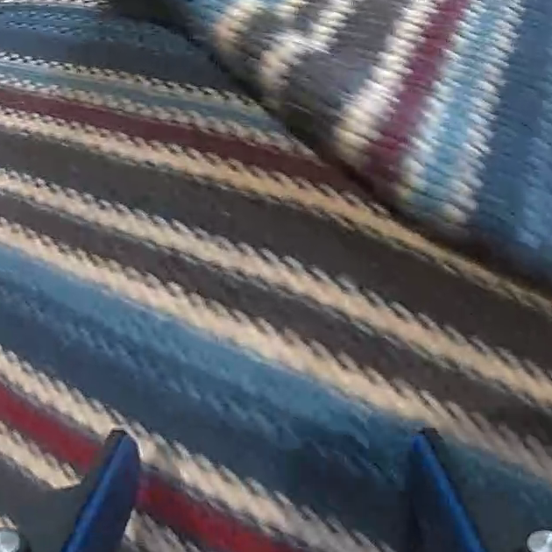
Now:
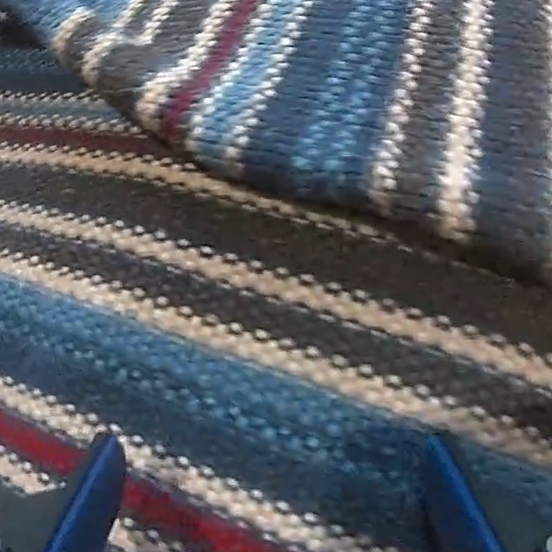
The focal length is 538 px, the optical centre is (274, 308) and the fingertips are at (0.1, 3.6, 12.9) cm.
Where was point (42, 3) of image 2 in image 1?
out of view
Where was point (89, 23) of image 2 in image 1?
[267, 17]
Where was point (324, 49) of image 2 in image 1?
[528, 105]
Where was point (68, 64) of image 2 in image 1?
[238, 59]
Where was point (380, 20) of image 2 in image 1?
out of view
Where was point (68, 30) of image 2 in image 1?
[242, 20]
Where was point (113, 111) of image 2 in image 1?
[276, 124]
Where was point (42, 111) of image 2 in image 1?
[171, 104]
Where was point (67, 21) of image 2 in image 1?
[237, 9]
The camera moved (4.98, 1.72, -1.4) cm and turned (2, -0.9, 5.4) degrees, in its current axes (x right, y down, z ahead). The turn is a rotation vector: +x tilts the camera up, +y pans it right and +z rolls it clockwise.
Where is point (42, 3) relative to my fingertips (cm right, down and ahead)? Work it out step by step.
Same point in image 1: out of view, so can't triangulate
Estimated depth ~ 15.8 cm
Right of the camera ~ -8.4 cm
Down from the camera ~ -11.0 cm
Offset = (right, down, depth) - fingertips = (-8.4, -11.0, 15.8) - (0.1, 3.6, 12.9) = (-8.5, -14.6, 2.9) cm
Between the fingers? no
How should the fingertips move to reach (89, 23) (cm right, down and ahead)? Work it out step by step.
Same point in image 1: (267, 17)
Lens distortion: too large to triangulate
Estimated depth ~ 15.2 cm
Right of the camera ~ -6.1 cm
Down from the camera ~ -9.4 cm
Offset = (right, down, depth) - fingertips = (-6.1, -9.4, 15.2) - (0.1, 3.6, 12.9) = (-6.2, -13.0, 2.3) cm
Between the fingers? no
